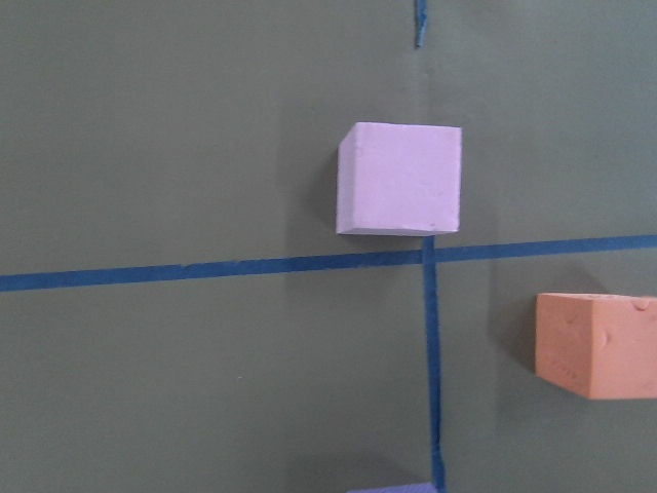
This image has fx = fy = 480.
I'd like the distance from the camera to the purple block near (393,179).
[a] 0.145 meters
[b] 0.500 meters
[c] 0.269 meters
c
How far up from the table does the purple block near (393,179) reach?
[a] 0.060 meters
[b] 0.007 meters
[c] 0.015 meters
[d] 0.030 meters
a
